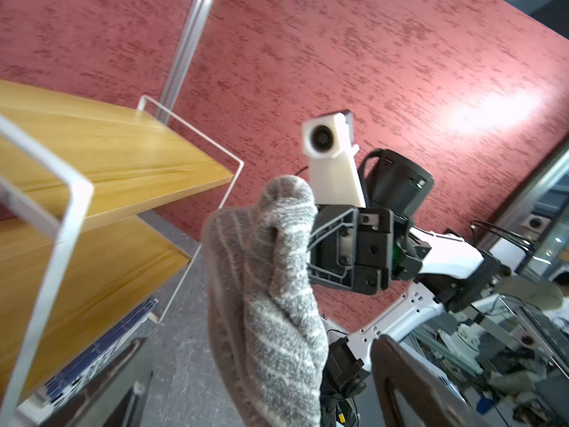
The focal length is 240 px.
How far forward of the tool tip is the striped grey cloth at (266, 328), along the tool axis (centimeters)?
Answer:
Approximately 3.0 centimeters
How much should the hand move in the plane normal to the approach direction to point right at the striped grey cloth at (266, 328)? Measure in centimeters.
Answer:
Right 0.2 centimeters, down 2.6 centimeters
